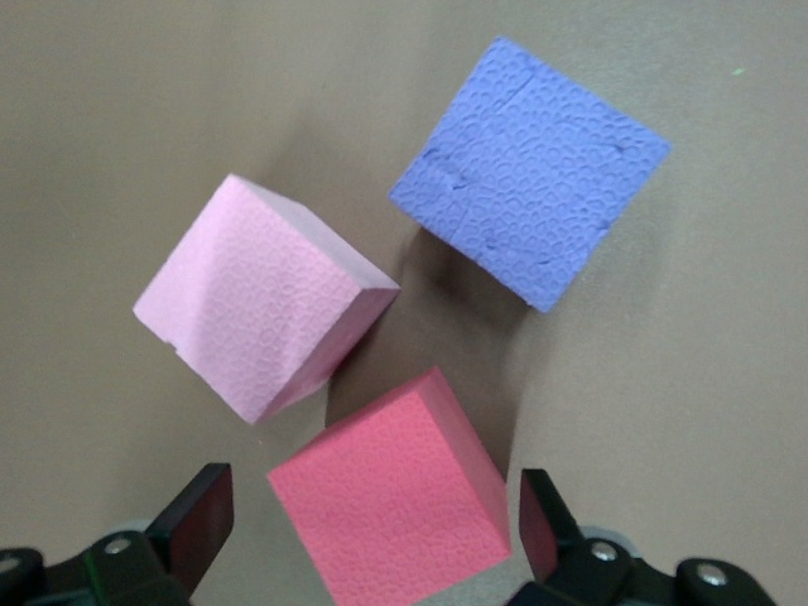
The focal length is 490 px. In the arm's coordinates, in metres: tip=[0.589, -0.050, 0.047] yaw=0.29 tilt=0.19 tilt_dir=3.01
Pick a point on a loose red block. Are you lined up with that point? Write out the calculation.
Loose red block: pixel (390, 506)
Spot straight below the gripper: (377, 493)
Offset right in the image ~ 0.006 m
Offset up in the image ~ -0.002 m
Image right, in the arm's axes = (cos(yaw), sin(yaw)) = (cos(0.29), sin(0.29)) = (0.958, 0.286)
Image up, in the arm's axes = (-sin(yaw), cos(yaw)) = (-0.286, 0.958)
Move = offset right * image right + offset up * image up = 0.006 * (0.958, 0.286) + (-0.002) * (-0.286, 0.958) = (0.006, 0.000) m
Goal = tip + move = (0.589, -0.050) + (0.006, 0.000) = (0.595, -0.050) m
Distance to move = sqrt(0.006**2 + 0.000**2) = 0.006 m
Lined up (within 0.02 m)? 0.006 < 0.02, so yes
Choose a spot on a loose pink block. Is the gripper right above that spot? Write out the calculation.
Loose pink block: pixel (259, 297)
Spot straight below the gripper: (377, 493)
Offset right in the image ~ -0.037 m
Offset up in the image ~ 0.066 m
Image right, in the arm's axes = (cos(yaw), sin(yaw)) = (cos(0.29), sin(0.29)) = (0.958, 0.286)
Image up, in the arm's axes = (-sin(yaw), cos(yaw)) = (-0.286, 0.958)
Move = offset right * image right + offset up * image up = -0.037 * (0.958, 0.286) + 0.066 * (-0.286, 0.958) = (-0.054, 0.053) m
Goal = tip + move = (0.589, -0.050) + (-0.054, 0.053) = (0.535, 0.003) m
Distance to move = sqrt((-0.054)**2 + 0.053**2) = 0.076 m
Lined up (within 0.02 m)? 0.076 >= 0.02, so no
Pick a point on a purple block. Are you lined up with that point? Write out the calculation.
Purple block: pixel (530, 171)
Spot straight below the gripper: (377, 493)
Offset right in the image ~ 0.050 m
Offset up in the image ~ 0.102 m
Image right, in the arm's axes = (cos(yaw), sin(yaw)) = (cos(0.29), sin(0.29)) = (0.958, 0.286)
Image up, in the arm's axes = (-sin(yaw), cos(yaw)) = (-0.286, 0.958)
Move = offset right * image right + offset up * image up = 0.050 * (0.958, 0.286) + 0.102 * (-0.286, 0.958) = (0.019, 0.112) m
Goal = tip + move = (0.589, -0.050) + (0.019, 0.112) = (0.608, 0.062) m
Distance to move = sqrt(0.019**2 + 0.112**2) = 0.114 m
Lined up (within 0.02 m)? 0.114 >= 0.02, so no
